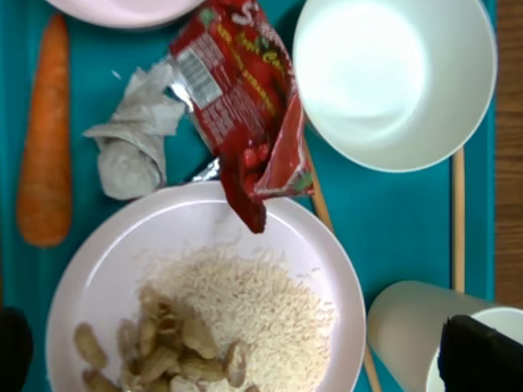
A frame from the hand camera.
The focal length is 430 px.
**Question:** To increase the distance from the chopstick @ (375,387), which vertical direction in the image should the gripper take? Format: JSON
**Answer:** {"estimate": "up"}

**Question:** Seen in this image, does the gripper lie right or left of the small white cup @ (413,307)? Format: JSON
**Answer:** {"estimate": "left"}

**Question:** Is the small white cup @ (413,307) down or up from the chopstick @ (375,387), going by the image? Format: JSON
**Answer:** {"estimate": "up"}

**Question:** Quick one: left or right to back the gripper off from the chopstick @ (375,387)? Format: JSON
**Answer:** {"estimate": "left"}

